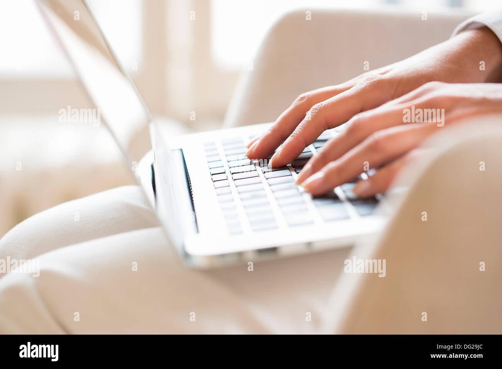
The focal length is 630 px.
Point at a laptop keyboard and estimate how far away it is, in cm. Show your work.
Location: (274, 190)
Endpoints: (210, 175), (372, 212)
Size in pixels = √((372 - 210)² + (212 - 175)²) = 166 px
True size ≈ 12.1 cm
Distance = focal length × true size / size in pixels = 630 × 12.1 / 166 = 45.9 cm
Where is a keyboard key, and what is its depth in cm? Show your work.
Location: (333, 212)
Endpoints: (319, 212), (346, 211)
Size in pixels = √((346 - 319)² + (212 - 211)²) = 27 px
True size ≈ 1.8 cm
Distance = focal length × true size / size in pixels = 630 × 1.8 / 27 = 42.0 cm
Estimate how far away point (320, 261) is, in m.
0.414
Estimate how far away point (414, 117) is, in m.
0.435
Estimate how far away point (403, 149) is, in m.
0.407
